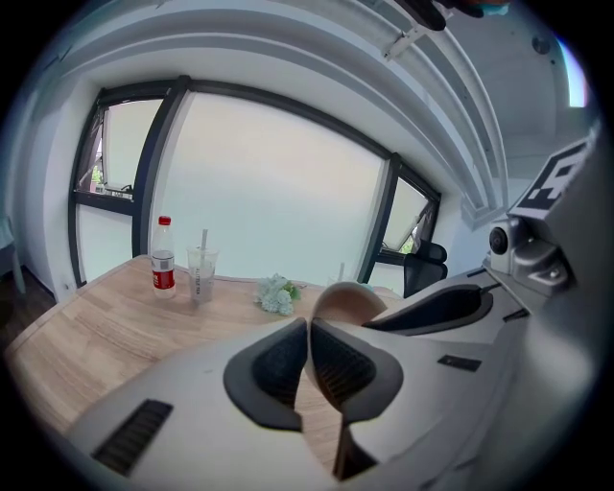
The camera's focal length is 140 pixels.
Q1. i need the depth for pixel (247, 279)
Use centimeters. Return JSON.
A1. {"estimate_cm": 56.0}

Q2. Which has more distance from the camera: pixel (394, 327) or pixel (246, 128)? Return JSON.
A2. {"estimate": "pixel (246, 128)"}

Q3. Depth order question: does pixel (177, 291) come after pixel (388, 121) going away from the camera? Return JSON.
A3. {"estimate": false}

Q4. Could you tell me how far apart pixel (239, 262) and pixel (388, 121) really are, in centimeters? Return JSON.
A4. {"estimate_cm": 129.6}

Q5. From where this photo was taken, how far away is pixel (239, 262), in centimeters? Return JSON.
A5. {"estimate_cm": 88.0}

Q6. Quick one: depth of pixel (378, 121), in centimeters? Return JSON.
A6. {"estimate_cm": 69.1}

